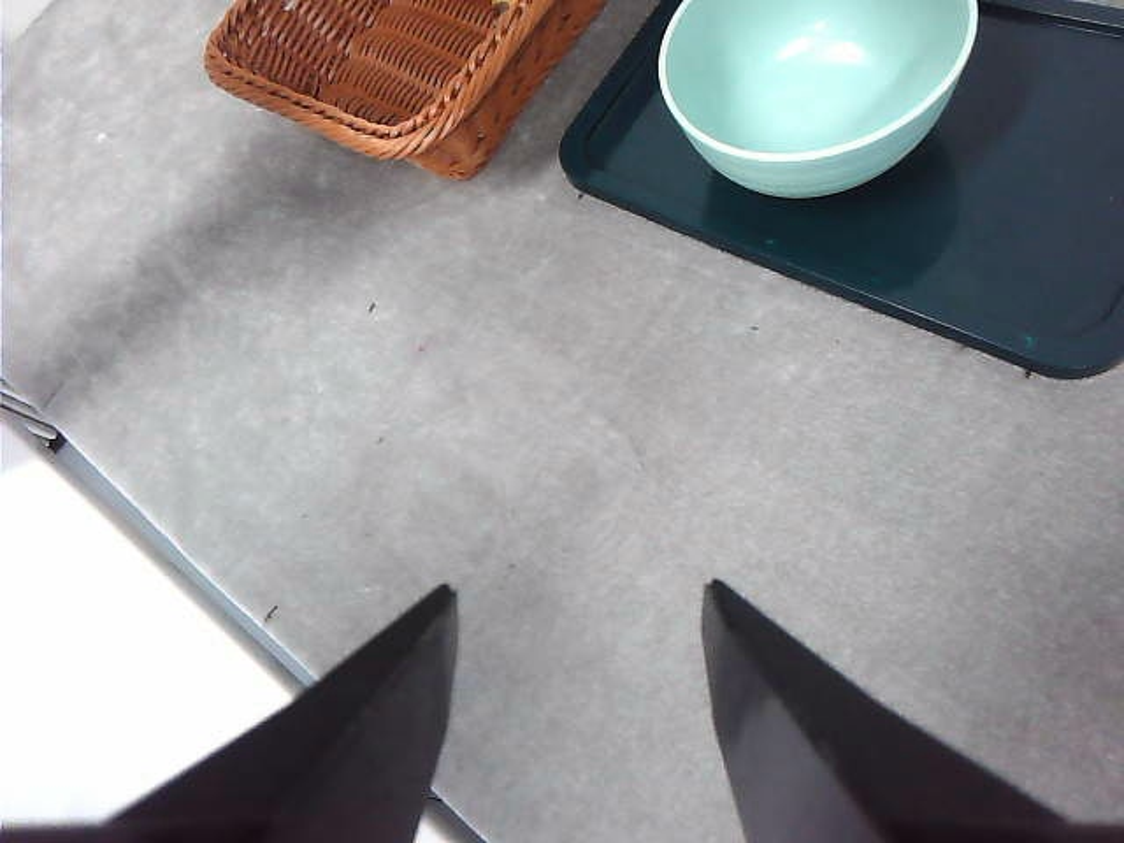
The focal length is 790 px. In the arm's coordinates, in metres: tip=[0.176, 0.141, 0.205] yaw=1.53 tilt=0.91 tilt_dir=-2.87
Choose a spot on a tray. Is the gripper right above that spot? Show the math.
Tray: pixel (1001, 246)
Where the gripper would land: (764, 733)
Offset right in the picture ≈ 0.110 m
Offset up in the picture ≈ 0.176 m
Picture right, in the arm's axes = (cos(yaw), sin(yaw)) = (cos(1.53), sin(1.53)) = (0.041, 0.999)
Picture up, in the arm's axes = (-sin(yaw), cos(yaw)) = (-0.999, 0.041)
Move = offset right × picture right + offset up × picture up = 0.110 × (0.041, 0.999) + 0.176 × (-0.999, 0.041) = (-0.171, 0.117) m
Goal = tip + move = (0.176, 0.141) + (-0.171, 0.117) = (0.005, 0.258) m
Distance to move = √((-0.171)² + 0.117²) = 0.207 m
Lined up (within 0.02 m)? 0.207 ≥ 0.02, so no
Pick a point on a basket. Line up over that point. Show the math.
Basket: pixel (396, 72)
Where the gripper would land: (764, 733)
Offset right in the picture ≈ -0.174 m
Offset up in the picture ≈ 0.363 m
Picture right, in the arm's axes = (cos(yaw), sin(yaw)) = (cos(1.53), sin(1.53)) = (0.041, 0.999)
Picture up, in the arm's axes = (-sin(yaw), cos(yaw)) = (-0.999, 0.041)
Move = offset right × picture right + offset up × picture up = -0.174 × (0.041, 0.999) + 0.363 × (-0.999, 0.041) = (-0.370, -0.159) m
Goal = tip + move = (0.176, 0.141) + (-0.370, -0.159) = (-0.194, -0.018) m
Distance to move = √((-0.370)² + (-0.159)²) = 0.403 m
Lined up already (within 0.02 m)? 0.403 ≥ 0.02, so no
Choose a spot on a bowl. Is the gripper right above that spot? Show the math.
Bowl: pixel (817, 90)
Where the gripper would land: (764, 733)
Offset right in the picture ≈ 0.053 m
Offset up in the picture ≈ 0.274 m
Picture right, in the arm's axes = (cos(yaw), sin(yaw)) = (cos(1.53), sin(1.53)) = (0.041, 0.999)
Picture up, in the arm's axes = (-sin(yaw), cos(yaw)) = (-0.999, 0.041)
Move = offset right × picture right + offset up × picture up = 0.053 × (0.041, 0.999) + 0.274 × (-0.999, 0.041) = (-0.272, 0.064) m
Goal = tip + move = (0.176, 0.141) + (-0.272, 0.064) = (-0.096, 0.205) m
Distance to move = √((-0.272)² + 0.064²) = 0.279 m
Lined up (within 0.02 m)? 0.279 ≥ 0.02, so no
